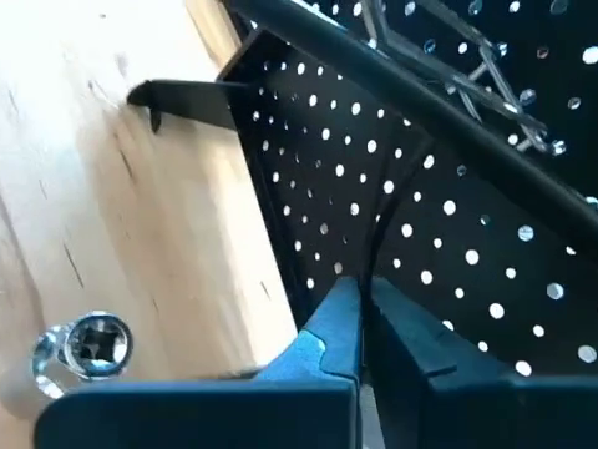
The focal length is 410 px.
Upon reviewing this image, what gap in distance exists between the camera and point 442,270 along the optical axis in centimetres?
19.0

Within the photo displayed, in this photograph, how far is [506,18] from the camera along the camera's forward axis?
0.171 m

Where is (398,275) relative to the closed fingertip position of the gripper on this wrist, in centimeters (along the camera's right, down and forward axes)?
(3.4, 0.7, 9.9)

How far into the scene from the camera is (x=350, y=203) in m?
0.231

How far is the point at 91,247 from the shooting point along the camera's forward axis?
0.203 meters

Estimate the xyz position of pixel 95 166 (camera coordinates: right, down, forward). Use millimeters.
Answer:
(-110, -31, 225)

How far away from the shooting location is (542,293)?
0.522 feet

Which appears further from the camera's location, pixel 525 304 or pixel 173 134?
pixel 173 134

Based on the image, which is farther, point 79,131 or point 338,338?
point 79,131

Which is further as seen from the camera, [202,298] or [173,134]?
[173,134]

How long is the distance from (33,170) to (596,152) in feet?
0.812

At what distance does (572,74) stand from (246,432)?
0.593 ft

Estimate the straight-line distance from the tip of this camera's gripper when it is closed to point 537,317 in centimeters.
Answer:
9.8

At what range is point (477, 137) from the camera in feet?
0.211

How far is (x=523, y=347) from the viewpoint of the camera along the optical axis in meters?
0.163

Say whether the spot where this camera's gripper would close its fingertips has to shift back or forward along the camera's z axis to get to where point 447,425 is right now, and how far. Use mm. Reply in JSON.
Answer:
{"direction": "back", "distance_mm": 59}

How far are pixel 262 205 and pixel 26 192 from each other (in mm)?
130

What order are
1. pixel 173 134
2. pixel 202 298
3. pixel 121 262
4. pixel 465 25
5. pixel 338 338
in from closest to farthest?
pixel 338 338, pixel 465 25, pixel 121 262, pixel 202 298, pixel 173 134

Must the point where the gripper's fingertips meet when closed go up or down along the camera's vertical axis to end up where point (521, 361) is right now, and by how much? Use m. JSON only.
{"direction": "down", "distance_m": 0.039}

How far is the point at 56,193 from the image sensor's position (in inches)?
8.01

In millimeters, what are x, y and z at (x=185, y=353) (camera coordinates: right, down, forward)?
(-59, 67, 212)

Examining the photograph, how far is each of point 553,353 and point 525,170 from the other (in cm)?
12.9

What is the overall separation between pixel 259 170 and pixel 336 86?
0.082 metres

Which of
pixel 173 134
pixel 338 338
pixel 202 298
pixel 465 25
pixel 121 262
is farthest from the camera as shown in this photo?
pixel 173 134

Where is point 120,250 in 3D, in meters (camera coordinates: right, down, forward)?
(-0.092, 0.013, 0.213)

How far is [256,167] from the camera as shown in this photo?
285 millimetres

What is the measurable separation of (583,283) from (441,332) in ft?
0.380
